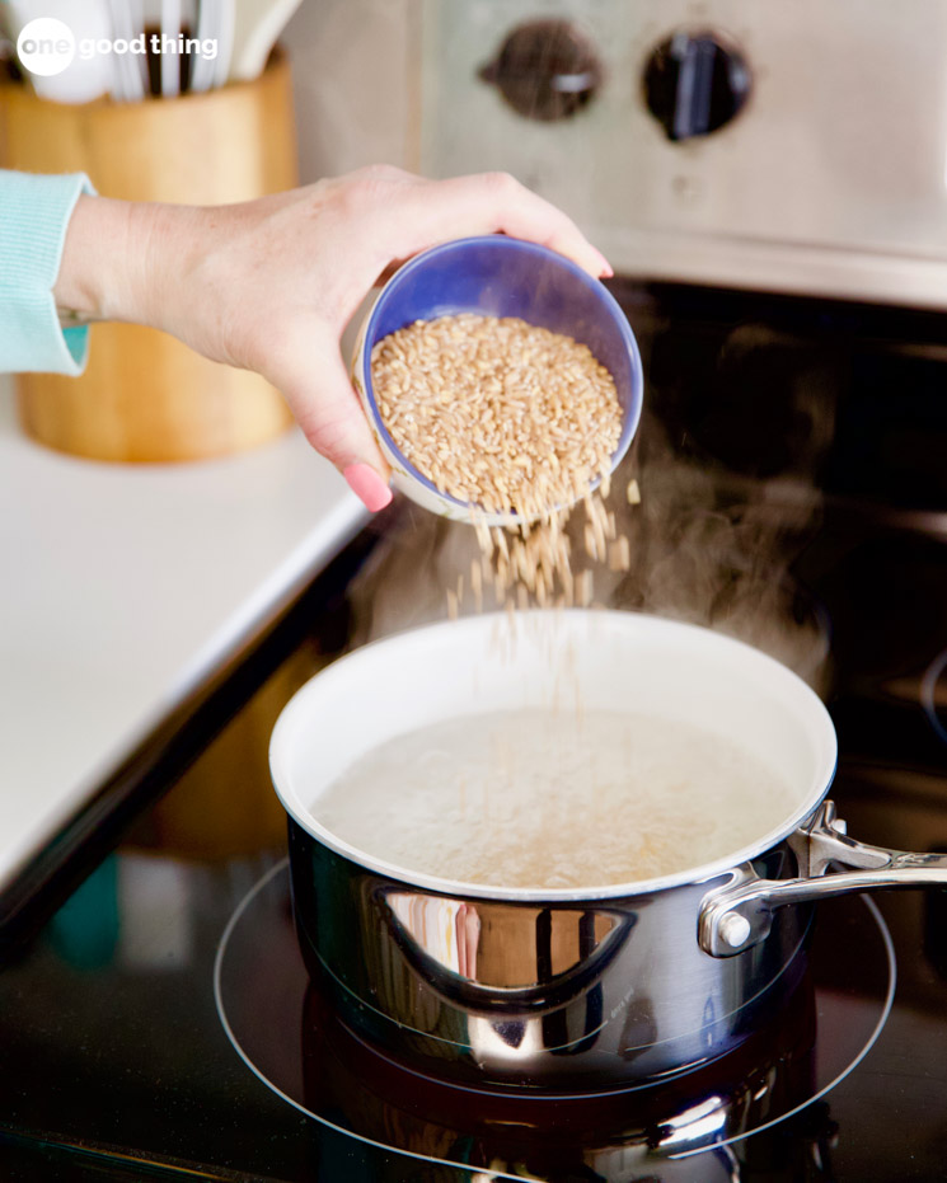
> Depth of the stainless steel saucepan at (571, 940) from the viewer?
about 59 cm
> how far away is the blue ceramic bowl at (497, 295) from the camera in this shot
about 76 cm
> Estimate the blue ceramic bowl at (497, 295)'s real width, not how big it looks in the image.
about 10 cm
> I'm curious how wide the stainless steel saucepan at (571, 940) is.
about 20 cm
